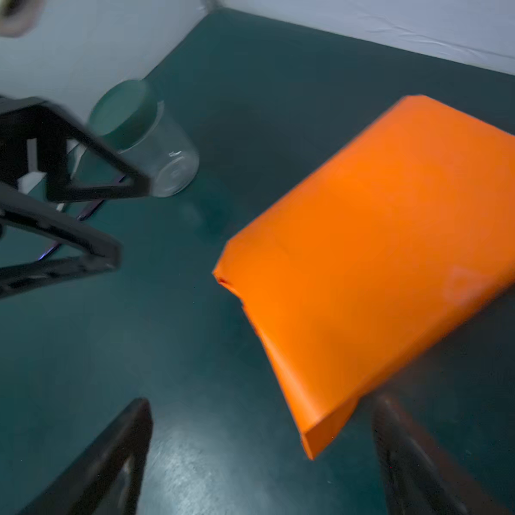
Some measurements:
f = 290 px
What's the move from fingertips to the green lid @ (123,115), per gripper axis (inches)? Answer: Left by 5.6 inches; up by 2.9 inches; forward by 10.9 inches
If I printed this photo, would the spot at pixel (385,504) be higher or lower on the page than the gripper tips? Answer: Lower
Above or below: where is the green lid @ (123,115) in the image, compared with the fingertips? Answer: Above
